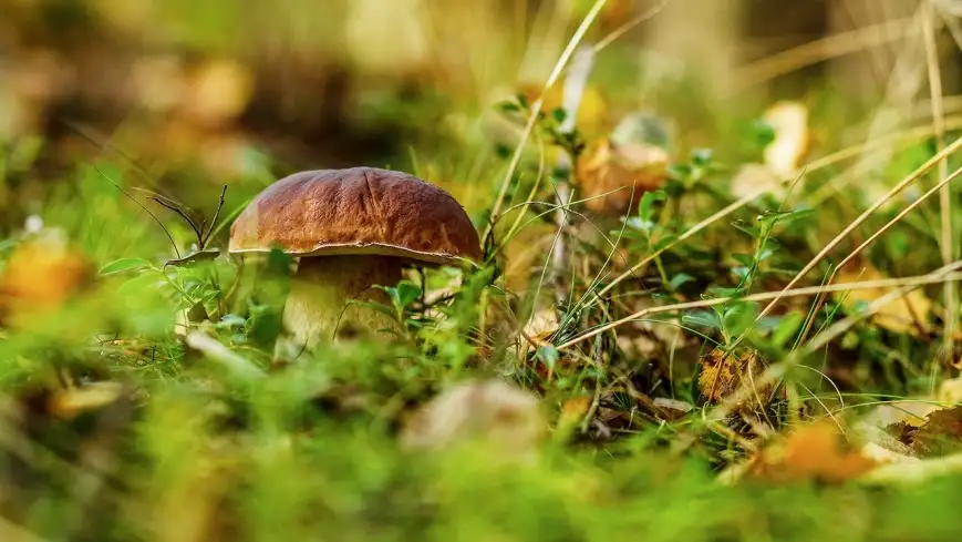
> From this vantage point, how far off is the dry brown leaf at pixel x=477, y=419 (m)?
0.379 metres
> Tell me the distance from the viewpoint to the white mushroom stem at pixel x=334, y=294. Give it in m.
0.493 metres
> Which sits further from the lens, the orange leaf at pixel x=811, y=458 or the brown mushroom cap at pixel x=358, y=218?
the brown mushroom cap
> camera to the spot at pixel x=370, y=396 distance pls
Give it in m.
0.404 metres
> What's the depth of the spot at pixel x=855, y=263 in this frame (m)?
0.632 metres
> Need depth of the spot at pixel x=378, y=379 from the camera. Give it in m.
0.416 metres
> Tell me the distance between the camera and the spot at pixel x=598, y=171. Give it in m.
0.591 metres
> Estimate the distance that separates the orange leaf at pixel x=811, y=458 and the spot at pixel x=598, y=171. Give it in m.
0.238 metres
